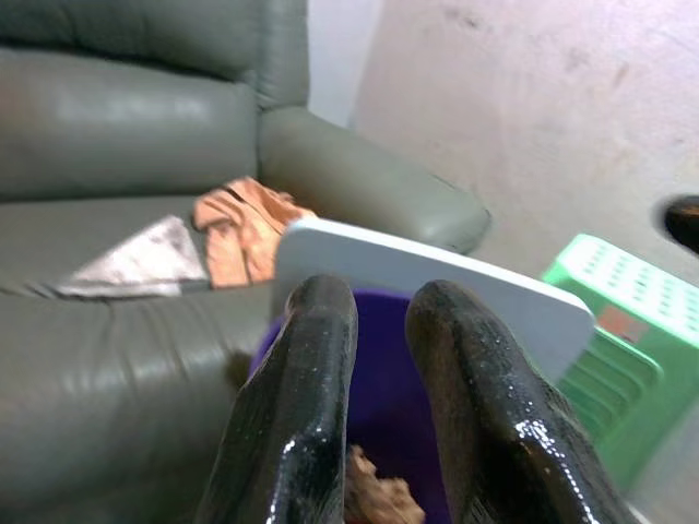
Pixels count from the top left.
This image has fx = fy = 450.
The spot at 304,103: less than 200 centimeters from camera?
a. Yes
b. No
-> a
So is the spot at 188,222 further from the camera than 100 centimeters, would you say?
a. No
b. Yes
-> a
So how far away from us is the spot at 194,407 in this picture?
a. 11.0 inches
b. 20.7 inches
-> b
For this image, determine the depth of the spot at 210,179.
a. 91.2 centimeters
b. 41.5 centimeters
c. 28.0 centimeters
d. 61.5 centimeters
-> a
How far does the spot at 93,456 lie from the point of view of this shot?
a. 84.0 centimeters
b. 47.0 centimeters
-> b
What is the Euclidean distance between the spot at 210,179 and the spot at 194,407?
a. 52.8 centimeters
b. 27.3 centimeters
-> a
